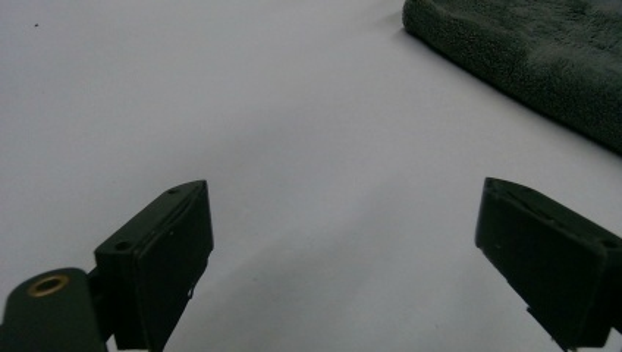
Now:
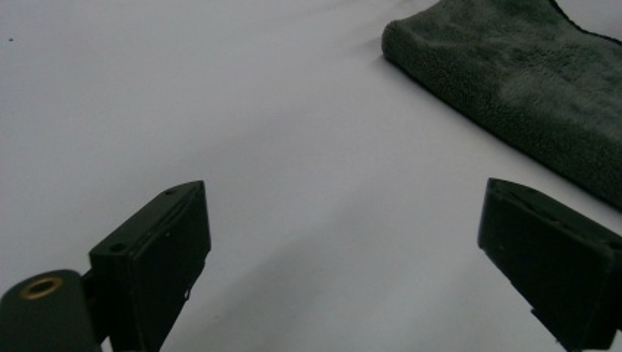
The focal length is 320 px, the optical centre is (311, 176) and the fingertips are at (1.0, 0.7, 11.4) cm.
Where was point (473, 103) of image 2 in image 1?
[495, 75]
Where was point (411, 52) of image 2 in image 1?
[432, 23]
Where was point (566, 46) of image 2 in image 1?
[598, 15]
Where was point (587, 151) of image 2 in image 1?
[614, 122]
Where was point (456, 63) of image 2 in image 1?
[479, 33]
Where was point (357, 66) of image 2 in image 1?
[376, 42]
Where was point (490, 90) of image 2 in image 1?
[514, 59]
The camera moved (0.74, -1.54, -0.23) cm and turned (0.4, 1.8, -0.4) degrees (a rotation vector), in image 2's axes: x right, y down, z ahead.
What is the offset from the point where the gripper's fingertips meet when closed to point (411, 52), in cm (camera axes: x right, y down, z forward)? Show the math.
In image 1: (432, 23)
Lens distortion: small
With the camera's turn undone = (432, 23) rotated by (-0.4, -1.8, 0.4) degrees = (421, 28)
Parallax in y = 28 - 52 = -24 px
Pixels from centre = 28 - 176 = -148 px
Depth = (focal length * move down - pixels from centre * move ahead) / parallax = (320 * (-1.54) - (-148) * (-0.23)) / (-24) = (-492.8 - 34.04) / (-24) = -526.84 / (-24) = 22.0 cm
Right of the camera = (x - centre x) * depth / focal length = (411 - 311) * 22.0 / 320 = 6.9 cm
Down from the camera = (y - centre y) * depth / focal length = (52 - 176) * 22.0 / 320 = -8.5 cm
Offset = (right, down, depth) - fingertips = (6.9, -8.5, 22.0) - (1.0, 0.7, 11.4) = (5.9, -9.2, 10.6) cm
Is that point where the fingertips would close? no
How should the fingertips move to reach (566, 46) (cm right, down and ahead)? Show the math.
In image 1: (598, 15)
Lens distortion: small
With the camera's turn undone = (598, 15) rotated by (-0.4, -1.8, 0.4) degrees = (580, 24)
Parallax in y = 24 - 46 = -22 px
Pixels from centre = 24 - 176 = -152 px
Depth = (focal length * move down - pixels from centre * move ahead) / parallax = (320 * (-1.54) - (-152) * (-0.23)) / (-22) = (-492.8 - 34.96) / (-22) = -527.76 / (-22) = 24.0 cm
Right of the camera: about 19.4 cm
Down from the camera: about -9.9 cm
Offset = (right, down, depth) - fingertips = (19.4, -9.9, 24.0) - (1.0, 0.7, 11.4) = (18.4, -10.6, 12.6) cm
Is that point where the fingertips would close? no
